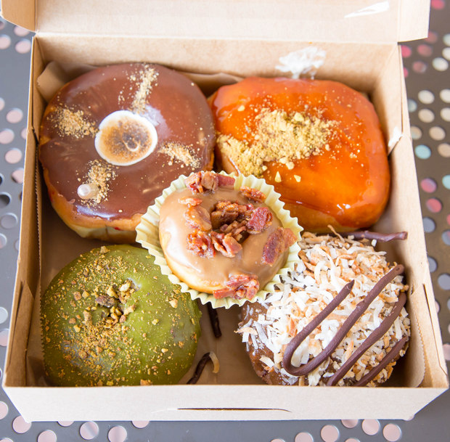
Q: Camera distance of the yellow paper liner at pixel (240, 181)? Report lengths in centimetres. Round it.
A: That's 35 cm.
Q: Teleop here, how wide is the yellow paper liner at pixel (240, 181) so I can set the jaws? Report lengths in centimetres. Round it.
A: Maybe 8 cm.
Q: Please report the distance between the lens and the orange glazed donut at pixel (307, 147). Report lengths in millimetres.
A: Maybe 364 mm.
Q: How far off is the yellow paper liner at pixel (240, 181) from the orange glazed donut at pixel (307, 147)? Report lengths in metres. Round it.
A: Roughly 0.04 m.
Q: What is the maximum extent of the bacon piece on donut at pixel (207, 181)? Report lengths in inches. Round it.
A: Around 1 in, longest side.
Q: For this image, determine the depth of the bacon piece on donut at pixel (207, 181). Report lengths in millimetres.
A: I'd estimate 319 mm.
